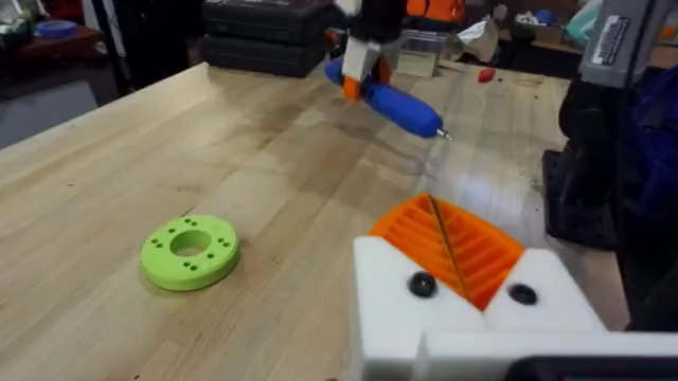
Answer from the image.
- If you stretched a string from the point at x=493, y=156 straight to the point at x=409, y=48, how long would it be?
- 14.2 inches
- Could you estimate how far the point at x=90, y=330 is from the camera?
- 12.3 inches
- If I'm looking through this camera, how far away is the point at x=409, y=48?
- 32.2 inches
- Need depth of the point at x=493, y=156 from the camera.
- 22.5 inches
- What distance is the point at x=219, y=86 from the camera at?
- 29.5 inches
- Which has the lower depth value, the point at x=511, y=90 or the point at x=61, y=131?
- The point at x=61, y=131
- How far does the camera sit from the point at x=173, y=100?
- 27.2 inches
